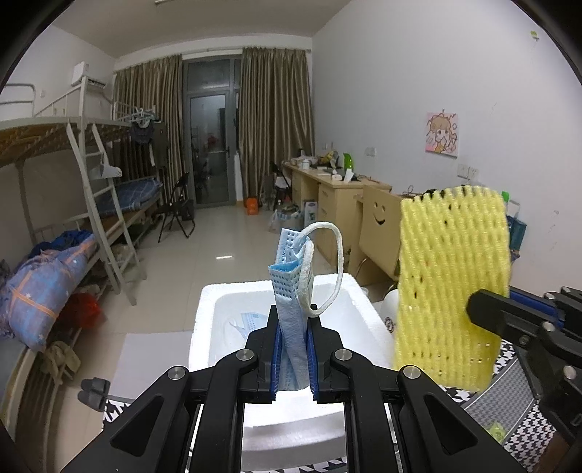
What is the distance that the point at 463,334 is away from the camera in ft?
0.280

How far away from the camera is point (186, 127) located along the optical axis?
2856 millimetres

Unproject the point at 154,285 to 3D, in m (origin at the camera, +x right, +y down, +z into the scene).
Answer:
(-1.199, 0.277, 1.658)

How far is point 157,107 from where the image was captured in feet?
7.898

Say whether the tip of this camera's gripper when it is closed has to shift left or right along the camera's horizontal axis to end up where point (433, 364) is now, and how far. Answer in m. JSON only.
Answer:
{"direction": "right", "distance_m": 0.077}

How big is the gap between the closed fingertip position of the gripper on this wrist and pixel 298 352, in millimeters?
34

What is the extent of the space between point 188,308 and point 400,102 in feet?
7.614

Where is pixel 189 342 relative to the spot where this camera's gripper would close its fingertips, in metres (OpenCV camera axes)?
(-0.184, 0.124, 0.217)

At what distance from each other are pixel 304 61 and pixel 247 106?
1.256 m

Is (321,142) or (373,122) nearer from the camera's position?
(373,122)

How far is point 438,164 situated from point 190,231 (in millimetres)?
2781

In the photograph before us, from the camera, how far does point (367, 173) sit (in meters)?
2.118

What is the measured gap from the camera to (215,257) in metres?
2.118

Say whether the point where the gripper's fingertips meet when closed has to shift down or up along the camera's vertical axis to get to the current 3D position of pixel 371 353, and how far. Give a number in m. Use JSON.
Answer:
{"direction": "down", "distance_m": 0.055}

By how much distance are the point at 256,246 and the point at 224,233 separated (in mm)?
551

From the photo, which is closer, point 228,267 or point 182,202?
point 228,267

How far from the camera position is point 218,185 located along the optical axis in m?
3.483

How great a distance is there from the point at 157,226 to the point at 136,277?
1285 millimetres

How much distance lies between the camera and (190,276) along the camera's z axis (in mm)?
1810

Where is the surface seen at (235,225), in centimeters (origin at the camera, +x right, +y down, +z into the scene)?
(-75.0, -37.2, 287.5)

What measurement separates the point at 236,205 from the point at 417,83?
3174 millimetres

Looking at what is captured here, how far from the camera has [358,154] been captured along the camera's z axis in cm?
219.5

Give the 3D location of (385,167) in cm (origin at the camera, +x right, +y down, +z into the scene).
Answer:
(84.2, -77.8, 181.6)

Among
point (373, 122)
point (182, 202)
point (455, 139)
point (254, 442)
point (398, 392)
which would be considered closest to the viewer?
point (398, 392)

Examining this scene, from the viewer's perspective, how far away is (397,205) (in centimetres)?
95.0

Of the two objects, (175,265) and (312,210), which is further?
(312,210)

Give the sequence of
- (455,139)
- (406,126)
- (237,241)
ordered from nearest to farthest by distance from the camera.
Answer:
(455,139)
(406,126)
(237,241)
